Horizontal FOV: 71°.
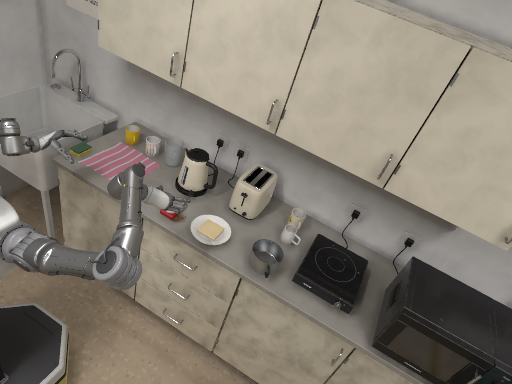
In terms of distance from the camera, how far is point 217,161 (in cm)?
219.3

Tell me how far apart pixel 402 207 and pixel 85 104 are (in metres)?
2.050

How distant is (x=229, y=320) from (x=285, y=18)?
4.725 feet

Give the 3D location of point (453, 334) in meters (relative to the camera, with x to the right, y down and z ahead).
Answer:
(0.728, 0.525, 1.325)

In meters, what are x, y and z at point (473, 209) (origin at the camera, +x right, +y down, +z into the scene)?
(0.802, 0.064, 1.325)

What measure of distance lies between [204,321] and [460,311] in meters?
1.251

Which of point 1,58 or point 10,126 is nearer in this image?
point 10,126

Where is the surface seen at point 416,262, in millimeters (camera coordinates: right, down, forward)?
(706, 310, 1583)

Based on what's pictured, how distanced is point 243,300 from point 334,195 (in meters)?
0.728

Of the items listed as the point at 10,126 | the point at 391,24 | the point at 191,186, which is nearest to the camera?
the point at 391,24

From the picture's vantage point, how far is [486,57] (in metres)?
1.096

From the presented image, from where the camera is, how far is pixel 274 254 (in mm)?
1738

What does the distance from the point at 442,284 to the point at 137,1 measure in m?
1.773

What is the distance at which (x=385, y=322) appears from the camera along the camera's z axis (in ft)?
4.860

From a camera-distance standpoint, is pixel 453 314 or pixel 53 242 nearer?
pixel 53 242

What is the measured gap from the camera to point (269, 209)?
79.48 inches

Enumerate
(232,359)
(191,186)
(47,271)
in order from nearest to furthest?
1. (47,271)
2. (191,186)
3. (232,359)

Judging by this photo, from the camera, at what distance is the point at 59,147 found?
1478 mm

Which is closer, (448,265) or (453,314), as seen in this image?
(453,314)

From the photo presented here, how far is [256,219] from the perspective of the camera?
1.926 metres

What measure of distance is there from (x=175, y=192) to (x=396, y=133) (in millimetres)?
1139

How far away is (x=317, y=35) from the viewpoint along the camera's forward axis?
1284 millimetres

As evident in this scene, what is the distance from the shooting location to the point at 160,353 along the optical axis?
6.982ft
